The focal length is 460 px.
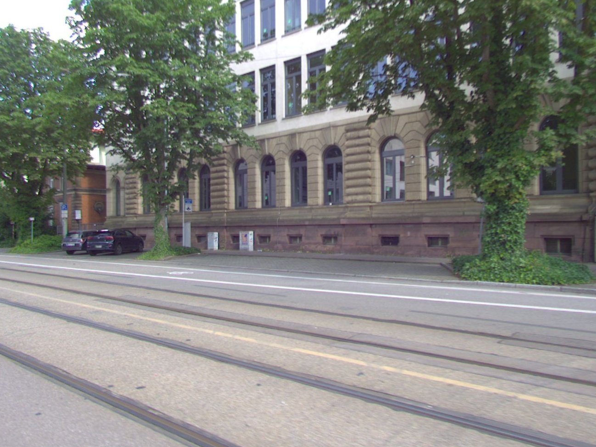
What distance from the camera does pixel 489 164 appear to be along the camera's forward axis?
41.4 ft

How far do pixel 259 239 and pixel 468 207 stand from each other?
11.7 meters

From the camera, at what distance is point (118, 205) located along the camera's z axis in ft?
126

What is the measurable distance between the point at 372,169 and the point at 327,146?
9.96 feet

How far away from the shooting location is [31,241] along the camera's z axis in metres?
32.1

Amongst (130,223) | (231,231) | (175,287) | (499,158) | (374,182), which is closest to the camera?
(175,287)

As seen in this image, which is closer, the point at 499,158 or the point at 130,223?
the point at 499,158

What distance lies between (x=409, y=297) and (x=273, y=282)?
13.6ft

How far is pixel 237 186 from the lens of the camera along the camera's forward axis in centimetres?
2808

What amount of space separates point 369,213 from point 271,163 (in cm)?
780

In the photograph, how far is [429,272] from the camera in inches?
581

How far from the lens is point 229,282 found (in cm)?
1264

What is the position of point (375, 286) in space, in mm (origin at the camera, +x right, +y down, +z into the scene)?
(1962, 1547, 11654)

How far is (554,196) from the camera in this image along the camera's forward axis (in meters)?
16.9

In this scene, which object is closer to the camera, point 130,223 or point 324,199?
point 324,199

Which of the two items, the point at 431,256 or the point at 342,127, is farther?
the point at 342,127

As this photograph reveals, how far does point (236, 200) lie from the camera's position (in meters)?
28.0

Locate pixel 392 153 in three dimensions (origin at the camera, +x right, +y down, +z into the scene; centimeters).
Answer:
(436, -317, 2130)

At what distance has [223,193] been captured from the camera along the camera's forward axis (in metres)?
27.7

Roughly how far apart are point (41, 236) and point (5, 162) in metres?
5.75

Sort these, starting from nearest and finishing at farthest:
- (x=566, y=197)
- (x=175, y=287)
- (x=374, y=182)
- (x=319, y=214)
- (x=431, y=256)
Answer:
(x=175, y=287) → (x=566, y=197) → (x=431, y=256) → (x=374, y=182) → (x=319, y=214)

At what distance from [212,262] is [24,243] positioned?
65.9ft

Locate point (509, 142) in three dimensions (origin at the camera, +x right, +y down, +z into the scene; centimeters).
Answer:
(563, -210, 1230)
